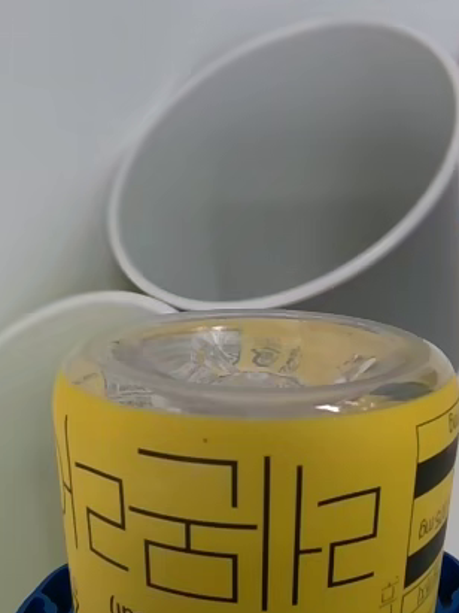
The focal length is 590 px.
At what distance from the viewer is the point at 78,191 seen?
0.370 metres

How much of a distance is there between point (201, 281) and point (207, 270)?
0.014 m

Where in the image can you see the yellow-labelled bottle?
[255, 540]

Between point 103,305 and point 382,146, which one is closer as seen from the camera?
point 103,305

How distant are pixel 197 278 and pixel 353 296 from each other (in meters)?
0.158

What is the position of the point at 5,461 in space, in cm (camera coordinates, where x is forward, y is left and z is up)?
(36.4, 14.0, -9.7)

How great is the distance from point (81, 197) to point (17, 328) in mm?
90

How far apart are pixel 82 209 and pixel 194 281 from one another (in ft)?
0.279

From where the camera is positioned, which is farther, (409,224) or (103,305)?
(103,305)

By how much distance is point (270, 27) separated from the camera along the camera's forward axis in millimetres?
425

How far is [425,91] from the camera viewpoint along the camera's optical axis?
0.330 m

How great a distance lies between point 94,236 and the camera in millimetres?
389

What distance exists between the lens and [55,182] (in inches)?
14.08

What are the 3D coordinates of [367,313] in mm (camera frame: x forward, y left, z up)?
(290, -69, -4)

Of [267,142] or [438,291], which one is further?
[267,142]

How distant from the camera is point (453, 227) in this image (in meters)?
0.315

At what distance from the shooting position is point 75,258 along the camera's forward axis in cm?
38.4

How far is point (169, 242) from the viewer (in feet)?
1.271
